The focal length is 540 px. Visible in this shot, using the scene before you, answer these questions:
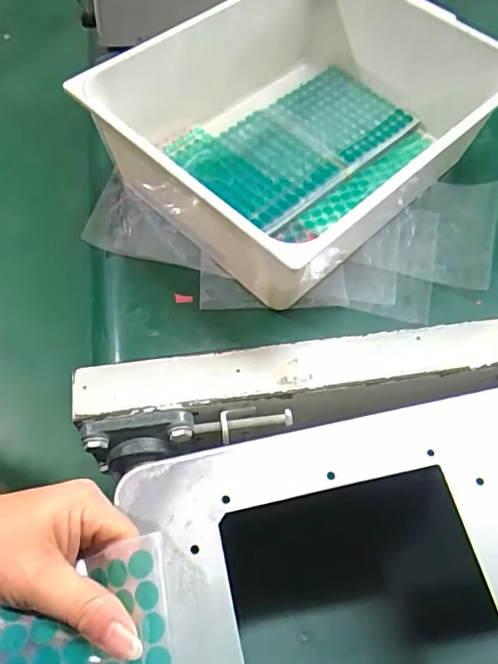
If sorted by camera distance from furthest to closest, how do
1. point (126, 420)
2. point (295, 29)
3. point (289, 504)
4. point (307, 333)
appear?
point (295, 29)
point (307, 333)
point (126, 420)
point (289, 504)

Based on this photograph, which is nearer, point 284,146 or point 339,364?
point 339,364

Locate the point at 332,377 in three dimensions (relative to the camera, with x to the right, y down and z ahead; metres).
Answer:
(0.072, 0.039, 0.469)

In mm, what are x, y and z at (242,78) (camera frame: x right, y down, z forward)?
(-8, -322, 679)

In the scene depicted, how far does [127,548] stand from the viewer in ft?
0.829

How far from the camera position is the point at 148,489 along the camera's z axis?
296 mm

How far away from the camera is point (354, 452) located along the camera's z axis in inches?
12.22

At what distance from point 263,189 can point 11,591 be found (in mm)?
424

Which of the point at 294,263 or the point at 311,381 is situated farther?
the point at 311,381

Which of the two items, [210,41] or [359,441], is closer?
[359,441]

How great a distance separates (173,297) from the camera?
0.508 meters

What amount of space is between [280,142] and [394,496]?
0.384 m

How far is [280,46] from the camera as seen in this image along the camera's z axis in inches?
25.98

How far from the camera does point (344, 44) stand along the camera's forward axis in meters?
0.650

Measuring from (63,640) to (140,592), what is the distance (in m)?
0.038

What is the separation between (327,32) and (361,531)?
0.562m

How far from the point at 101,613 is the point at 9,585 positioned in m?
0.041

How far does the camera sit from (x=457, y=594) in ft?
1.273

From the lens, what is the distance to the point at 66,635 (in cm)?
24.1

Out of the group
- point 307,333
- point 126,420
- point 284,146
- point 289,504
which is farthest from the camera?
point 284,146

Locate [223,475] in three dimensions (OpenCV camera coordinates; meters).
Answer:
(-0.014, 0.079, 0.302)

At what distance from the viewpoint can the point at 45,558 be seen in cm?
24.1

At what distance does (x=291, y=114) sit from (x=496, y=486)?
1.549 ft
